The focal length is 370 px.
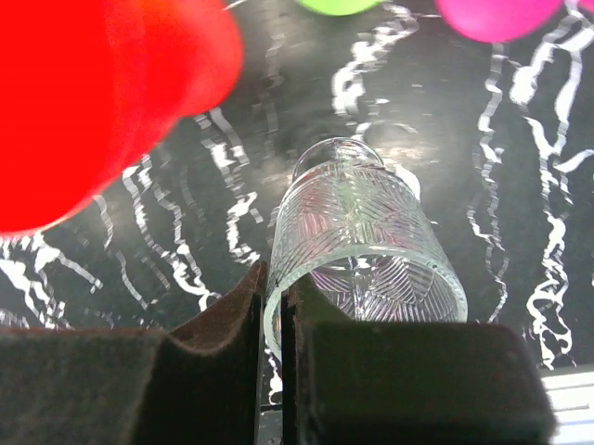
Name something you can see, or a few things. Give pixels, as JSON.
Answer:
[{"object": "clear cut-pattern wine glass", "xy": [362, 241]}]

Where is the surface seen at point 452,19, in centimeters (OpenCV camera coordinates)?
(8.7, -11.6, 20.3)

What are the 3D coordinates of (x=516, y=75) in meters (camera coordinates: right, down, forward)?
(0.130, -0.090, 0.215)

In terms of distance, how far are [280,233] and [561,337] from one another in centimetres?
29.0

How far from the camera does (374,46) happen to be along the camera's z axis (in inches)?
8.30

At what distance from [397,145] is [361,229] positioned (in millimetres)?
142

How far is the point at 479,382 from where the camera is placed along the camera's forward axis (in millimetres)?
31

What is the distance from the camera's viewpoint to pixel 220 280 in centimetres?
28.3

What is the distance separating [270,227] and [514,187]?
16.9 centimetres

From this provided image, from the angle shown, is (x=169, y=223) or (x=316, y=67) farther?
(x=169, y=223)

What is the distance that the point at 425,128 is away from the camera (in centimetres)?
23.0

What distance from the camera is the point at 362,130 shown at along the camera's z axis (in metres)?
0.231

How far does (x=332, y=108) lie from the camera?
226mm

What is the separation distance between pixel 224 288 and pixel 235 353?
0.230 meters

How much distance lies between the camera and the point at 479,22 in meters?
0.203

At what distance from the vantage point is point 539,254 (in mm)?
266

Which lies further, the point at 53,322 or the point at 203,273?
the point at 53,322

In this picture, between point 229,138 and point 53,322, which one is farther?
point 53,322
